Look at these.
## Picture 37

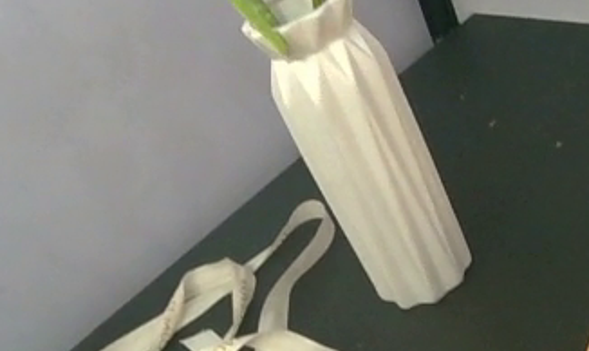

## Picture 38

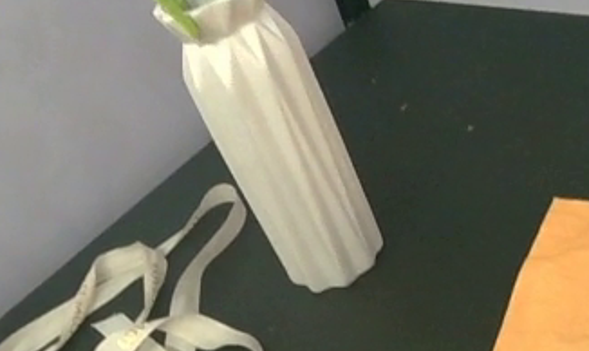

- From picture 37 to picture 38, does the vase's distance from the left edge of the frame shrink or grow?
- shrink
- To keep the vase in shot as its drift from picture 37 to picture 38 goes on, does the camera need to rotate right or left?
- left
